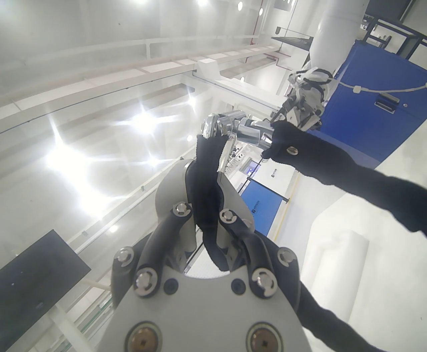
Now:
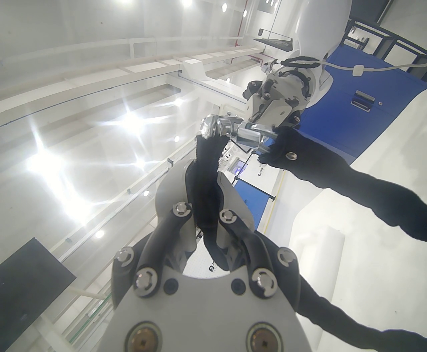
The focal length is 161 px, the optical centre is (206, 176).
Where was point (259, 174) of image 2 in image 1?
[272, 175]
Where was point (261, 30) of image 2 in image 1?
[278, 28]
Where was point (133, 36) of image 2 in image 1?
[150, 36]
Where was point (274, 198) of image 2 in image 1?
[287, 200]
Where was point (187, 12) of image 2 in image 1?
[203, 12]
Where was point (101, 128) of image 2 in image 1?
[117, 127]
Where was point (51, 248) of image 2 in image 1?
[68, 240]
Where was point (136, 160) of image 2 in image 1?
[150, 159]
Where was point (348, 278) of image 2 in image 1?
[371, 284]
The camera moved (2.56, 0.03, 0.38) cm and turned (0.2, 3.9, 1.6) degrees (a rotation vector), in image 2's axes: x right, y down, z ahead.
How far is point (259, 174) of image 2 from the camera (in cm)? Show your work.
Same point in image 1: (272, 175)
Lens distortion: small
With the camera's turn undone = (272, 175) rotated by (-0.2, -3.9, -1.6) degrees = (259, 174)
Parallax in x = 259 - 259 = 0 px, too small to triangulate
Depth ~ 449.9 cm
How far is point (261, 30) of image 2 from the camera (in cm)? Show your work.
Same point in image 1: (278, 28)
Lens distortion: too large to triangulate
Depth ~ 515.0 cm
